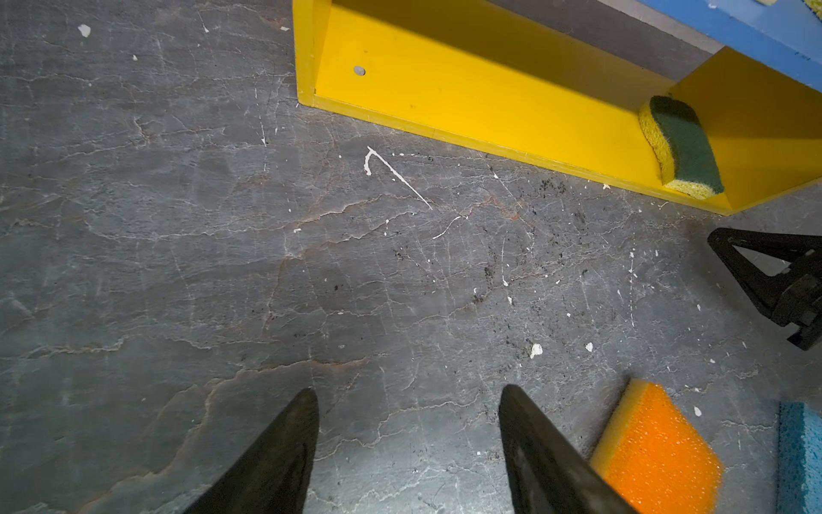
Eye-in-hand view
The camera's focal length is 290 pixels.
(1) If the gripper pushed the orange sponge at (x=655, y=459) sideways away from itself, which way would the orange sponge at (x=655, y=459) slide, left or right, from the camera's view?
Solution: right
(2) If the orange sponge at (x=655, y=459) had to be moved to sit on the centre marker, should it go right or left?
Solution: left
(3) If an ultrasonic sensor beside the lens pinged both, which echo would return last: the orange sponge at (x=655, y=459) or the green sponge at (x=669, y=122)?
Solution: the green sponge
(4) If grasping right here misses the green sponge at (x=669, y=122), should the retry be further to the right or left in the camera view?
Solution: right
